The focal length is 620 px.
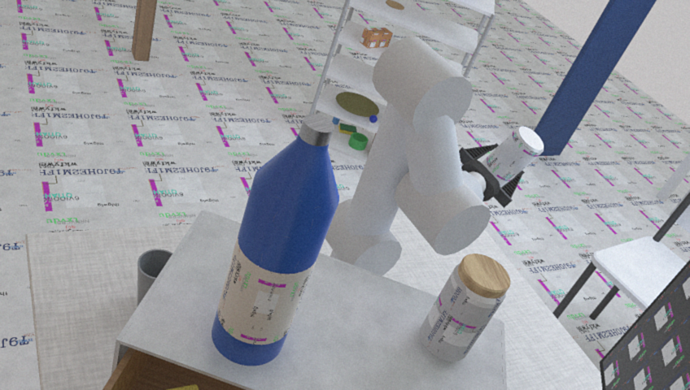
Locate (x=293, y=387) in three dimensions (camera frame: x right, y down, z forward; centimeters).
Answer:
(-5.9, 22.2, 71.3)

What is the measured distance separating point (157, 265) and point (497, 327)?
1.849 feet

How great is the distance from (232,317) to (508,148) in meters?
0.688

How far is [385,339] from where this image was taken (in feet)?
2.675

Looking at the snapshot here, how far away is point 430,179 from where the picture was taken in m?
0.943

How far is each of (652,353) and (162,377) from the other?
707 mm

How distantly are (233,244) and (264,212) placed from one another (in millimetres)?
289

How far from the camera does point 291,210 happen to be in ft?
1.910

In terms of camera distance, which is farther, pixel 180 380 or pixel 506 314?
pixel 506 314

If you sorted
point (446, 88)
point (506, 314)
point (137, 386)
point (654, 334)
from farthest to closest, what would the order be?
point (506, 314) > point (654, 334) > point (446, 88) > point (137, 386)

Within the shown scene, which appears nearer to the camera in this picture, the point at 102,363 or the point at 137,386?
the point at 137,386

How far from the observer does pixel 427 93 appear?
869mm

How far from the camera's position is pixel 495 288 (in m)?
0.741

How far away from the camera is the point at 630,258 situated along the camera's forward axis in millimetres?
2210

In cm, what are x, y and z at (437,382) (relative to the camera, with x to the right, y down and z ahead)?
(11.7, 23.7, 78.6)

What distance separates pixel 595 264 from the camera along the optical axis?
2.151 meters

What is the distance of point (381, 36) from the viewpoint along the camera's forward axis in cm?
277.6
